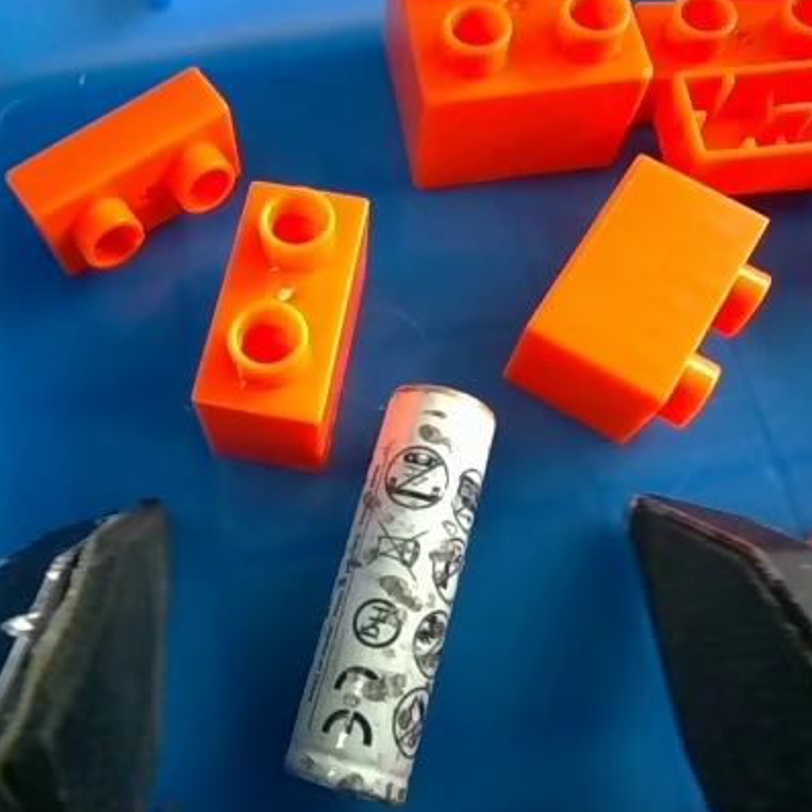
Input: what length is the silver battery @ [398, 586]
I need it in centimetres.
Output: Approx. 4.7 centimetres
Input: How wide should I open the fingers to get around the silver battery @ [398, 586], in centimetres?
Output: Approx. 1.3 centimetres
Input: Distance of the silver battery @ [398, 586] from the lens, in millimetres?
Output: Approx. 91 millimetres
